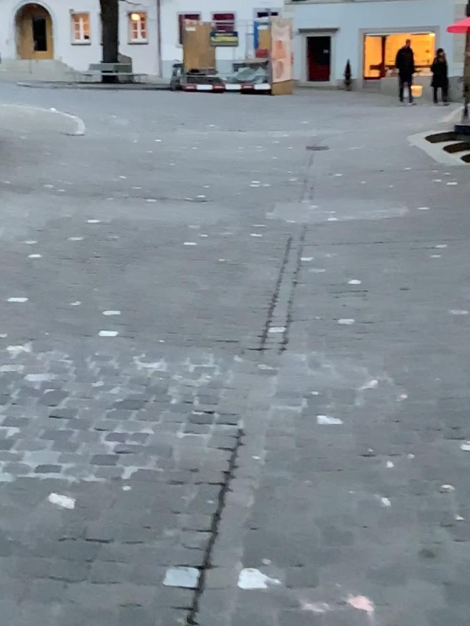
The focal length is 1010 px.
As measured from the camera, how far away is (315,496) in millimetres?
3178

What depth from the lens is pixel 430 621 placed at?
245 centimetres

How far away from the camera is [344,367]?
445 centimetres

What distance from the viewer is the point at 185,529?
9.78 ft

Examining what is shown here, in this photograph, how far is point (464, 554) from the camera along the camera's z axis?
276 centimetres

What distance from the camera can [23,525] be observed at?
299cm

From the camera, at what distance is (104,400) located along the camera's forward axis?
4055mm
